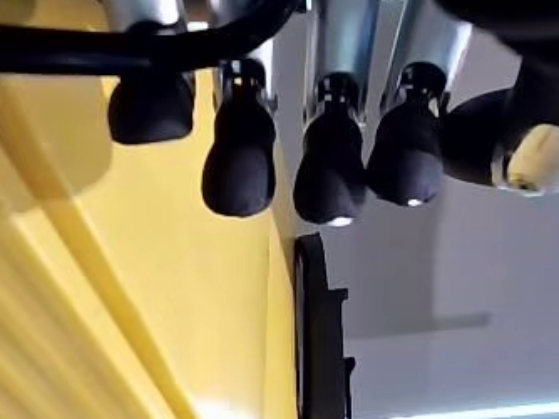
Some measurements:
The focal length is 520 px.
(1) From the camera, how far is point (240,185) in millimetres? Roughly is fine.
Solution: 106 mm
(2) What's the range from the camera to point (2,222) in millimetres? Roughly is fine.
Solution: 102 mm
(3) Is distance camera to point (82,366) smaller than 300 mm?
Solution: yes
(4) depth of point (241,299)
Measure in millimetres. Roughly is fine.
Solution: 259 mm
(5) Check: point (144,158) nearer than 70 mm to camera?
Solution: no
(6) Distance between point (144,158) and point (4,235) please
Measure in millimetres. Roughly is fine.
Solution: 61 mm
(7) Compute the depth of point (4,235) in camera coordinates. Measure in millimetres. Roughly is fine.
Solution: 104 mm
